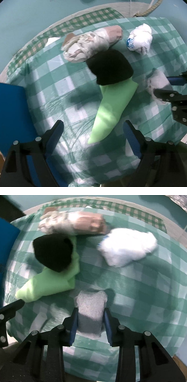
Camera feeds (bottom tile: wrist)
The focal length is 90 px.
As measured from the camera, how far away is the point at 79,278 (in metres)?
0.136

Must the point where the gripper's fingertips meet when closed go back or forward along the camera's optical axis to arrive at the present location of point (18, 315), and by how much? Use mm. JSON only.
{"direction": "forward", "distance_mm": 20}

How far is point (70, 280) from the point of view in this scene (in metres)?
0.133

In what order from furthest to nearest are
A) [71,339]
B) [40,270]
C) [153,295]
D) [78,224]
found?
[40,270]
[153,295]
[78,224]
[71,339]

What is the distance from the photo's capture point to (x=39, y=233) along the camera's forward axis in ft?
0.480

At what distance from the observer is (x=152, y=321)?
0.123 m

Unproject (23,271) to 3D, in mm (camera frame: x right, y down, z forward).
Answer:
(-153, -37, 148)

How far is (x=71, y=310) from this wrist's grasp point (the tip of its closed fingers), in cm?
3.4

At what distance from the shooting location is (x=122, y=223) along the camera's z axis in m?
0.129

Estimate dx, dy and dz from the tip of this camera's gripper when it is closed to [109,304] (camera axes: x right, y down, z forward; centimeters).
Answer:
(2.5, -1.2, 0.2)

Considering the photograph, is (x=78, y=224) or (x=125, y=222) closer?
(x=78, y=224)

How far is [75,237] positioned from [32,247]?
105 millimetres

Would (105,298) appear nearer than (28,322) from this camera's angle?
Yes

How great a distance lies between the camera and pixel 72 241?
12.7 cm

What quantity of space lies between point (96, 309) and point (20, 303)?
11.4 centimetres

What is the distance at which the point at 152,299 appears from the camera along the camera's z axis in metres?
0.124

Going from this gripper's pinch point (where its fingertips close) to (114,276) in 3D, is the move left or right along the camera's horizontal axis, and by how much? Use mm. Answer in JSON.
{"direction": "right", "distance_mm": 33}

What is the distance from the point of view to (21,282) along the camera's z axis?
14.9cm

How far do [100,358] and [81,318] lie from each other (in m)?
0.103

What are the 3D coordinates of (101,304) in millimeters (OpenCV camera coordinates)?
(10, 20, 112)

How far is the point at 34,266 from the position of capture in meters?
0.146

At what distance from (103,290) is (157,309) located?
104 mm

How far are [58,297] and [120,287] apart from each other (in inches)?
3.99

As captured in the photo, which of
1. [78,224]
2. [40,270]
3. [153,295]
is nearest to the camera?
[78,224]

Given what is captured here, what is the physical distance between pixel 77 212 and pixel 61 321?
6.87 inches

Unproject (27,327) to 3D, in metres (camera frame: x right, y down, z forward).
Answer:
(-0.149, 0.089, 0.147)
